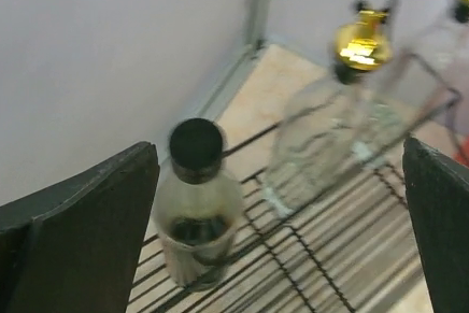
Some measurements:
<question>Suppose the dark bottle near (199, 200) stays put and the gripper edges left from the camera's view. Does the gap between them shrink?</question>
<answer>yes</answer>
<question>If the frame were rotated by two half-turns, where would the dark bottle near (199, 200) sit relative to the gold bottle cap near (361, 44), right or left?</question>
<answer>left</answer>
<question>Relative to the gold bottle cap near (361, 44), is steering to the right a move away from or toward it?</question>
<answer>toward</answer>
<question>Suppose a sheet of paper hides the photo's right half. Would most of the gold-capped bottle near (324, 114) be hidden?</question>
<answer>yes</answer>
